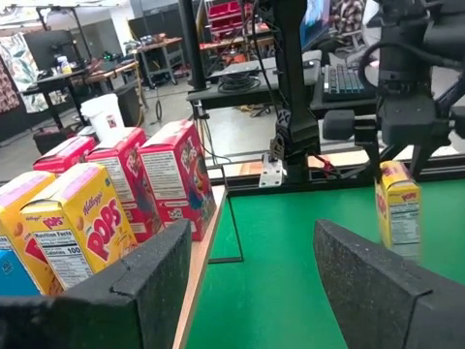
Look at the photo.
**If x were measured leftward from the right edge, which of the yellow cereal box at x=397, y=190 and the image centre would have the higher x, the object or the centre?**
the centre

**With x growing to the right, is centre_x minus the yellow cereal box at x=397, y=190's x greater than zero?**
no

